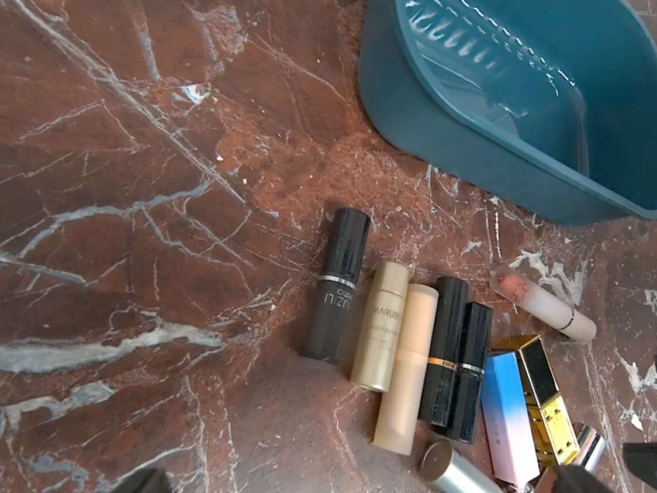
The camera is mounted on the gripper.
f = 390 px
**Question:** Seen from the camera, which is farther off, point column 452, row 40 or point column 32, row 151? Reply in plain English.
**Answer:** Looks like point column 452, row 40.

**Question:** The silver lipstick at pixel column 474, row 492 is how far from the camera? Reply in plain English.
**Answer:** The depth is 20 cm.

**Question:** For my depth test, please say which of point column 94, row 37 and point column 596, row 452 is the farther object. Reply in plain English.
**Answer:** Point column 596, row 452, it's more distant.

**Question:** Point column 214, row 283 or point column 580, row 186: which one is farther away from the camera? Reply in plain English.
**Answer:** I think point column 580, row 186.

**Question:** Tell me if point column 238, row 218 is beyond 50 cm from the camera.
**Answer:** No.

